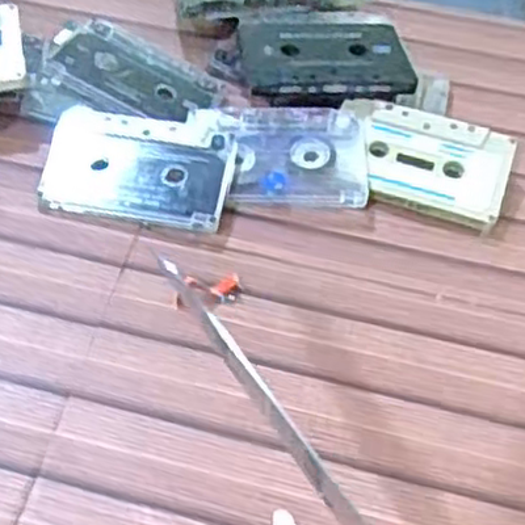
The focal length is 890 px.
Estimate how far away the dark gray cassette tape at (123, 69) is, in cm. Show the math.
Opposite edges: (64, 26), (219, 106)
Real size ≈ 10.7 cm
Size in pixels = √((219 - 64)² + (106 - 26)²) = 174 px
Depth = focal length × real size / size in pixels = 890 × 10.7 / 174 = 54.7 cm
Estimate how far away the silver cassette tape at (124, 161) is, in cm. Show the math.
Opposite edges: (47, 155), (230, 185)
Real size ≈ 10.3 cm
Size in pixels = √((230 - 47)² + (185 - 155)²) = 185 px
Depth = focal length × real size / size in pixels = 890 × 10.3 / 185 = 49.6 cm
